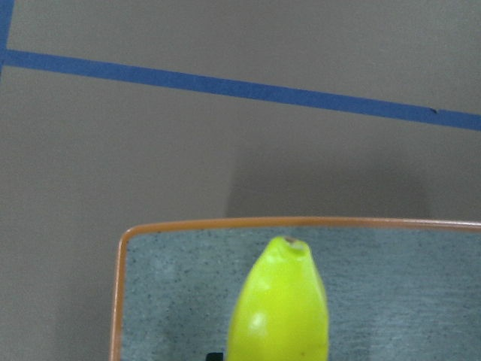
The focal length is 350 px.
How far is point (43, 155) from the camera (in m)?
0.21
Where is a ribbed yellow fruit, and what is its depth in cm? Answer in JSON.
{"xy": [279, 321], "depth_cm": 12.4}
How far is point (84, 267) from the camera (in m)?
0.21
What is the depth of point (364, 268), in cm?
16.2
